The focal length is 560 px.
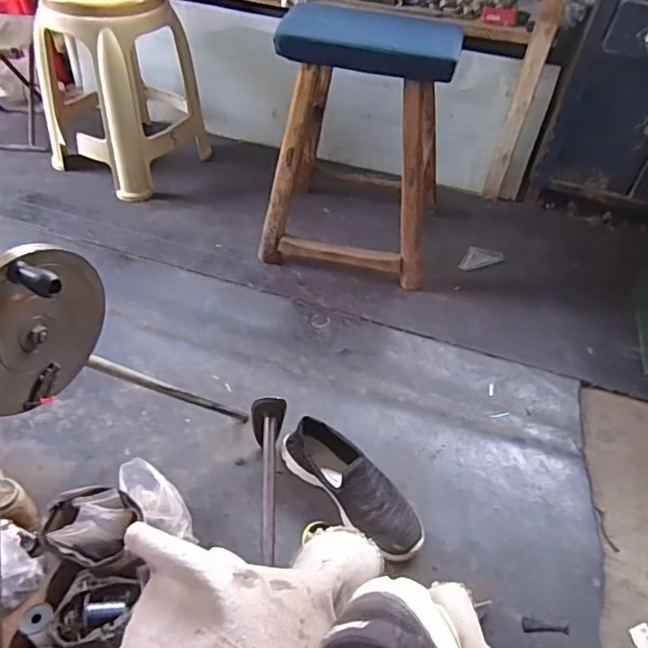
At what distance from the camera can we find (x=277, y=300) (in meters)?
1.150

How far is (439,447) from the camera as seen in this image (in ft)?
3.129

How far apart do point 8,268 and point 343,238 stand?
3.039 ft

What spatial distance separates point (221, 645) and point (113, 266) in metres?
0.956

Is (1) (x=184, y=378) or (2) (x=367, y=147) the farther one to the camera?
(2) (x=367, y=147)

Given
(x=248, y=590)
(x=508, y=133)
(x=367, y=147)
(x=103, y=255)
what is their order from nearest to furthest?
1. (x=248, y=590)
2. (x=103, y=255)
3. (x=508, y=133)
4. (x=367, y=147)

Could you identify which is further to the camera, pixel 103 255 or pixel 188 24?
pixel 188 24

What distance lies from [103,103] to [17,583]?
935mm

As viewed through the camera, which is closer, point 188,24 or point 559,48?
point 559,48

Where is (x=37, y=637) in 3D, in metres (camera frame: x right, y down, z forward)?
(-0.334, 0.366, 0.650)

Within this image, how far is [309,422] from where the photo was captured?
888 mm

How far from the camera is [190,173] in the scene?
141.7cm

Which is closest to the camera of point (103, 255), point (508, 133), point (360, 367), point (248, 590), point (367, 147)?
point (248, 590)

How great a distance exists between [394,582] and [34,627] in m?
0.495

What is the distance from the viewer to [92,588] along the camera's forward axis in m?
0.684

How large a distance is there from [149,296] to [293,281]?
298mm

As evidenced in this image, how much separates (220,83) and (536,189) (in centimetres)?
86.2

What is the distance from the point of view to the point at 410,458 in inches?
36.55

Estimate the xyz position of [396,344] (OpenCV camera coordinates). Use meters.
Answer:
(0.143, 0.041, 1.107)

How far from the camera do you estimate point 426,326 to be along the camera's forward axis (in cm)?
114.2

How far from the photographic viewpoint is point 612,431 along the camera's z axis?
1.015 m

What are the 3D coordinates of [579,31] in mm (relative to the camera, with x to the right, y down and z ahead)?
(529, -607, 1157)

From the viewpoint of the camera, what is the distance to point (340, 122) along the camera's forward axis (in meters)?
1.494
